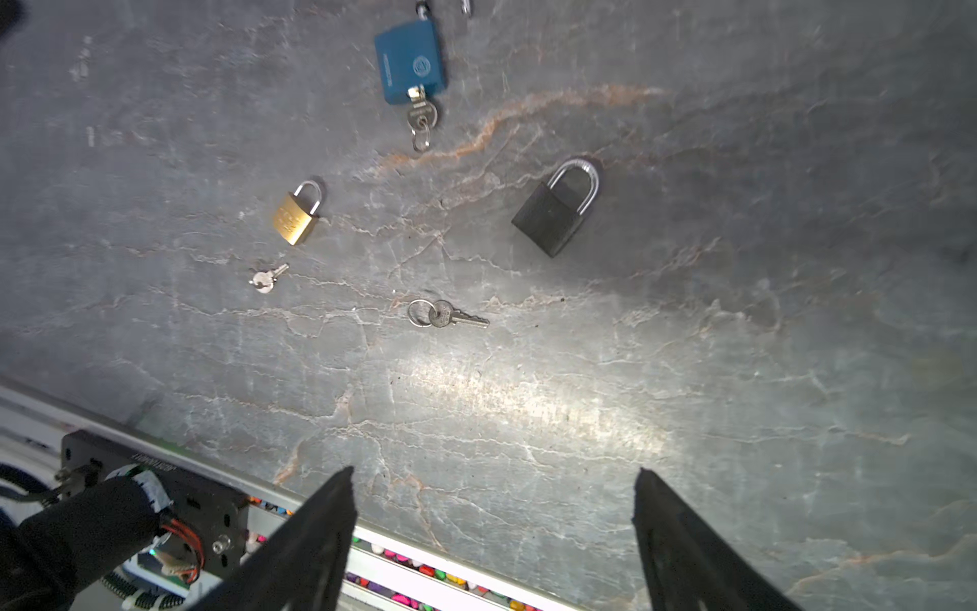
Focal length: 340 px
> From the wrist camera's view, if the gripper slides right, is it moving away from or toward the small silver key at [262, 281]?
Away from.
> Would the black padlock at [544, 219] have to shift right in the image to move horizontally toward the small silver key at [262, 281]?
No.
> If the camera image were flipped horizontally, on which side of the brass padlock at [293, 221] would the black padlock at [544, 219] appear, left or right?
Left.
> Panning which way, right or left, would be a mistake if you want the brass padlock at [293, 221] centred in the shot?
Right.
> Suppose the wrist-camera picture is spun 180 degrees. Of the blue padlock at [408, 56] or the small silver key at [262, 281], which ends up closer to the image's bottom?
The blue padlock.
